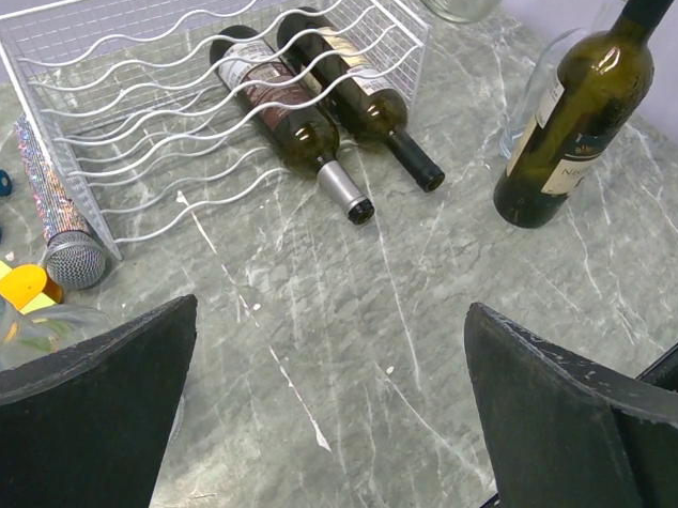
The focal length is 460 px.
The dark bottle near (367,104) reaches the glittery tube near (61,218) after moving, by the camera's directions, 29.9 cm to the left, 13.2 cm down and 6.9 cm back.
The dark bottle near (367,104) lies, in relation to the wine bottle near (600,85), on the left side of it in the image.
In this shot, the vertical image direction of the wine bottle near (600,85) with respect to the glittery tube is up.
